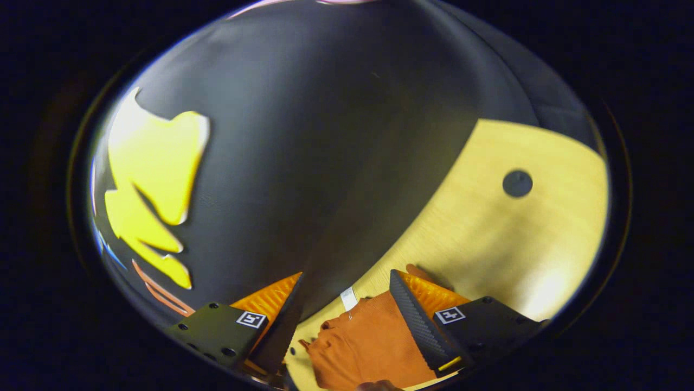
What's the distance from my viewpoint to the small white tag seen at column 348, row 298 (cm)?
36.2
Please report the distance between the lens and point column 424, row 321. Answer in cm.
6.2
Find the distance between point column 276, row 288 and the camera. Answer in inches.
4.2
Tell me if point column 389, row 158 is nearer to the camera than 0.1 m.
No.
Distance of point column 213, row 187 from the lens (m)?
0.155
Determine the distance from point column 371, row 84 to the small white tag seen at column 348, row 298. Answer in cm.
46.9
